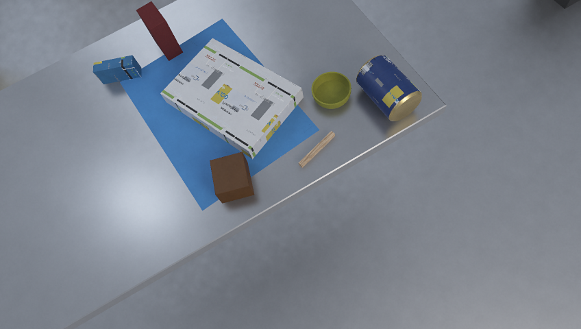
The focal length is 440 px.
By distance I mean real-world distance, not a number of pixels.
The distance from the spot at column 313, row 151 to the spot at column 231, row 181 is 16.3 centimetres.
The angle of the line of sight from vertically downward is 26 deg.
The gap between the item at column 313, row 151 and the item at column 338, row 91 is 4.9 centimetres.
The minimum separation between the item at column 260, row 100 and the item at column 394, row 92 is 10.5 centimetres.
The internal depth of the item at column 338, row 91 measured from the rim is 2.0 centimetres.
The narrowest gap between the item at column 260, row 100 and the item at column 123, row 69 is 9.5 centimetres.
